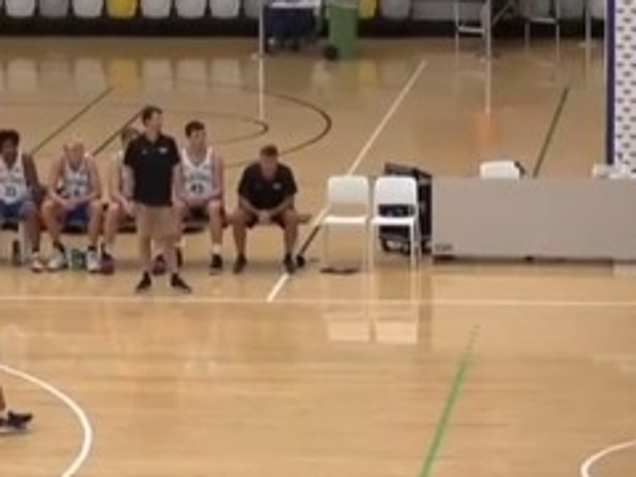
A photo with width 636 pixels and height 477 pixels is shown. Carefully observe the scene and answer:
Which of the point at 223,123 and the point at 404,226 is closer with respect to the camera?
the point at 404,226

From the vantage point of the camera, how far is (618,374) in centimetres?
2443

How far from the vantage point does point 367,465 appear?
2165 centimetres

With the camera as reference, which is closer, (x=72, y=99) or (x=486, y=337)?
(x=486, y=337)

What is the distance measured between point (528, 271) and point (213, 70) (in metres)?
14.5

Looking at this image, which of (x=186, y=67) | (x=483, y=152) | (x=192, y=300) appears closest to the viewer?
(x=192, y=300)

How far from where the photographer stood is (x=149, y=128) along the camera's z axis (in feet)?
90.7

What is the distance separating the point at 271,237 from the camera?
99.6 ft

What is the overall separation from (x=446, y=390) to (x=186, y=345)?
2.63m

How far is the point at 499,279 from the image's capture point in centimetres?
2835

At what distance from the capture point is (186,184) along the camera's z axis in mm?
28492

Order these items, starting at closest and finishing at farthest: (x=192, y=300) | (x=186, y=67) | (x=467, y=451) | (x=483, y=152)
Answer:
(x=467, y=451)
(x=192, y=300)
(x=483, y=152)
(x=186, y=67)

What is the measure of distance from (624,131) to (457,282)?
9.19ft

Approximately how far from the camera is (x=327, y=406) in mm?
23402

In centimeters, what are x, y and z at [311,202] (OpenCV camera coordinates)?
(-7, -37, 3163)

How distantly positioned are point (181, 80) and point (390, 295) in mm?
14330

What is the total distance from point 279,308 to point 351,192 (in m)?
2.22

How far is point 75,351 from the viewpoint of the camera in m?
25.4

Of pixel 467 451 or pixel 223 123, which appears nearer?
pixel 467 451

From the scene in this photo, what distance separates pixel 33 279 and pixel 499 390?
19.8 feet

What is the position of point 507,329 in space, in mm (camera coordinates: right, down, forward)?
(1607, 775, 26109)

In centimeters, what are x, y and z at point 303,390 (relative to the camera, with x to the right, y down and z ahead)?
(-11, 119, 2395)

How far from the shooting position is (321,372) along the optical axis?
24.6 metres
